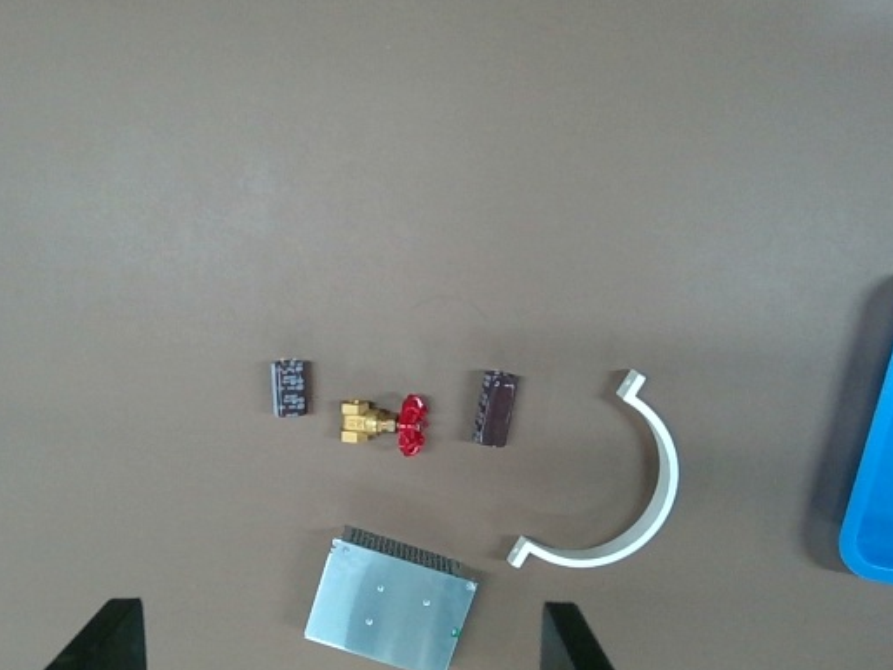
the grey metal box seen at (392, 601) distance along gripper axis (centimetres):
41
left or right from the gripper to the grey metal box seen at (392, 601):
right
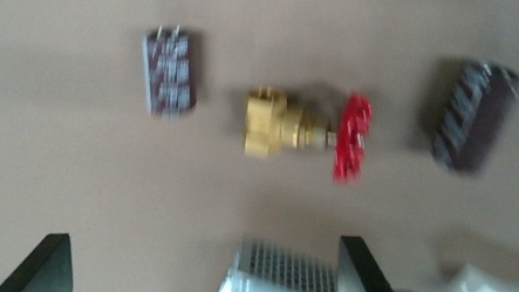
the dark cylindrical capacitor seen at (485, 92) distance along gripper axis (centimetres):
9
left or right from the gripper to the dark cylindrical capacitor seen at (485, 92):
right
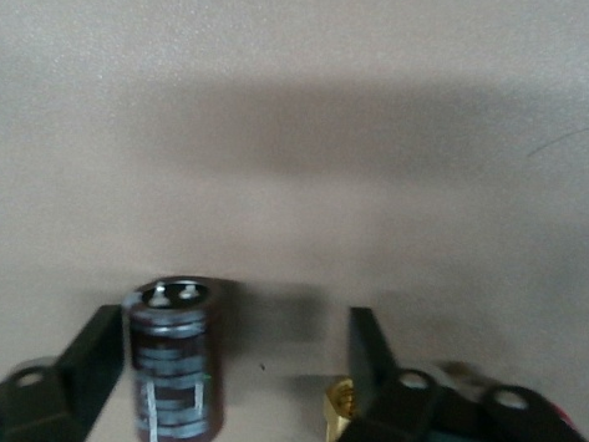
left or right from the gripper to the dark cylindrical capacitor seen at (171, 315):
left
